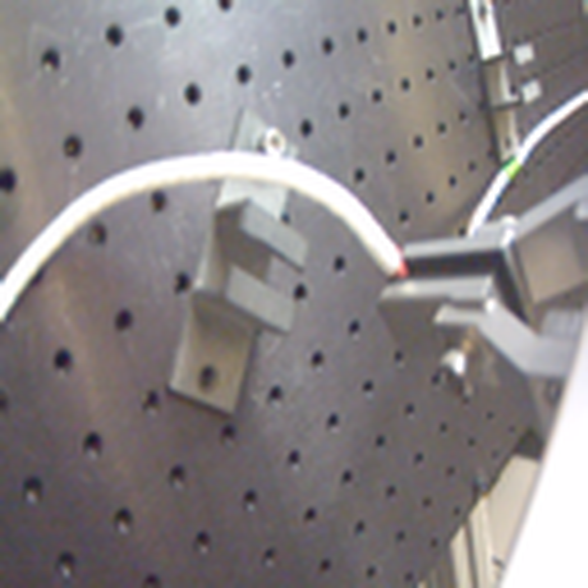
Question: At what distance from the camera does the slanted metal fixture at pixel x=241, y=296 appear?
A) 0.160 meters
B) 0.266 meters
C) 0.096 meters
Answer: A

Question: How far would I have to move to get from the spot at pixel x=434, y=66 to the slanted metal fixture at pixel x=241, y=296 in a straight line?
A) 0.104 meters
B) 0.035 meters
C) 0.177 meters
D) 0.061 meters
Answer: C

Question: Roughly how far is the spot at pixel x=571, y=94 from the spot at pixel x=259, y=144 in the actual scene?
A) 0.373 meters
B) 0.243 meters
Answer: A

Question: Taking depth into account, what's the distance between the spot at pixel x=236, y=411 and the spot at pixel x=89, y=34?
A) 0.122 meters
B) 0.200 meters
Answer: A

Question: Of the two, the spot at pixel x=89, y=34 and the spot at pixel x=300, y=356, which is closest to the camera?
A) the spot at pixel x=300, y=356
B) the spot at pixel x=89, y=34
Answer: B

